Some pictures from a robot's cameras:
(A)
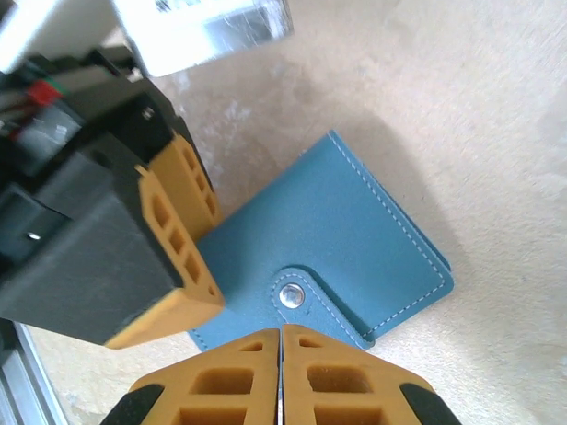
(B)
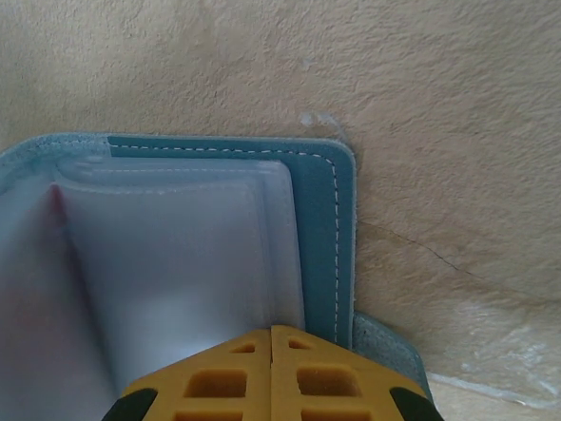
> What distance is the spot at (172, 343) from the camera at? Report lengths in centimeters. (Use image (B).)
approximately 10.1 cm
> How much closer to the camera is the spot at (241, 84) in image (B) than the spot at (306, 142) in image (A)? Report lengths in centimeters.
10.2 cm
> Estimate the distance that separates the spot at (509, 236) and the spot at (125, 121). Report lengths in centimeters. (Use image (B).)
approximately 8.5 cm
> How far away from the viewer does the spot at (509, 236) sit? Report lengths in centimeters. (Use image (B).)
approximately 6.8 cm
